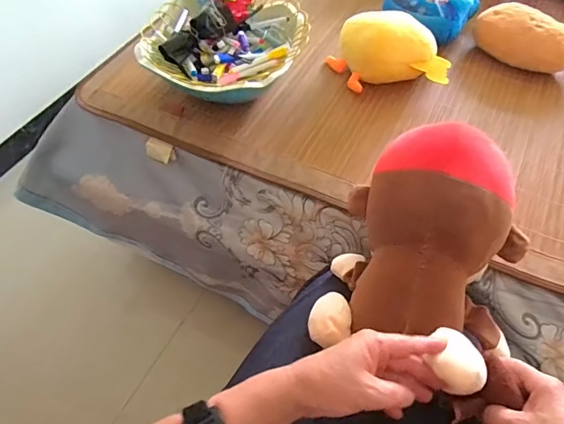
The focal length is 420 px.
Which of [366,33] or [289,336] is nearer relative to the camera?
[289,336]

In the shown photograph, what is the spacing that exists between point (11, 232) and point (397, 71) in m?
1.19

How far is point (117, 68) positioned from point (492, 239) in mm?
769

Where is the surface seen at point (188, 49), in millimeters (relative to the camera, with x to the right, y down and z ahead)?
(-160, -282, 751)

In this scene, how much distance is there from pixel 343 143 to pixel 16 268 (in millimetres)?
1033

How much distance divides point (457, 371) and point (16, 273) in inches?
49.20

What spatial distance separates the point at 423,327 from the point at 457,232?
11.3 centimetres

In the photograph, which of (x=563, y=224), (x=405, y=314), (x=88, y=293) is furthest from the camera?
(x=88, y=293)

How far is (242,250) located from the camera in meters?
0.75

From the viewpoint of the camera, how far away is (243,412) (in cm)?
34.2

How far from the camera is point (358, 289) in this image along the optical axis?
0.50m

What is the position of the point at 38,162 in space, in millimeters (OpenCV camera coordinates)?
(-489, -99, 890)

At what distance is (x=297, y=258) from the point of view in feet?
2.36

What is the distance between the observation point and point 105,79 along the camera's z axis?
2.802 ft

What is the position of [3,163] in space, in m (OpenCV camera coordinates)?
(-0.836, -0.144, 1.334)

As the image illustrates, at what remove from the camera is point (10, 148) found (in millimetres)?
1355

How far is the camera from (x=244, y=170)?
2.332 feet

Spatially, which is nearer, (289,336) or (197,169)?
(289,336)

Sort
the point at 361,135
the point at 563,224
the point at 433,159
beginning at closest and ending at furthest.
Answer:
the point at 433,159 < the point at 563,224 < the point at 361,135

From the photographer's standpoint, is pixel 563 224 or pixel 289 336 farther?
pixel 563 224

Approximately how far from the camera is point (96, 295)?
1331mm

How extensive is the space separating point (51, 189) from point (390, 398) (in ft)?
2.64

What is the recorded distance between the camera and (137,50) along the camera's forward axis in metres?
0.74
